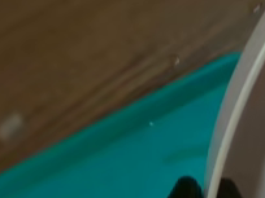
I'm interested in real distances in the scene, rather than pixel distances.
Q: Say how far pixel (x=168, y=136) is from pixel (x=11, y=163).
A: Around 143 millimeters.
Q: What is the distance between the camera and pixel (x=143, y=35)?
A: Around 356 millimeters.
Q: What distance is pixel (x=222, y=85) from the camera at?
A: Around 310 millimeters.
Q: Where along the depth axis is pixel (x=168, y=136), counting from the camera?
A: Around 321 millimeters.
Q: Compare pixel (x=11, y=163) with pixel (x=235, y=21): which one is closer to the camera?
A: Pixel (x=235, y=21).
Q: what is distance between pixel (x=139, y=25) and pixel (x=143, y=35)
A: Around 10 millimeters.
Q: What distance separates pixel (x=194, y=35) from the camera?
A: Around 334 millimeters.
